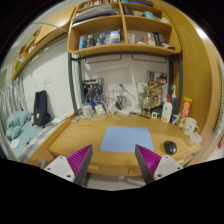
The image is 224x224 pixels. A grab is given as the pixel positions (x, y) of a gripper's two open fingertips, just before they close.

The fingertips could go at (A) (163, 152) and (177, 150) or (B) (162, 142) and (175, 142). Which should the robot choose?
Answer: A

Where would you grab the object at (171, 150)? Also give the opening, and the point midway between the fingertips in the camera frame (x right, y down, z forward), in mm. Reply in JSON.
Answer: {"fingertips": [[163, 150], [177, 150]], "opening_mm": 83, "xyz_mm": [279, 186, 314]}

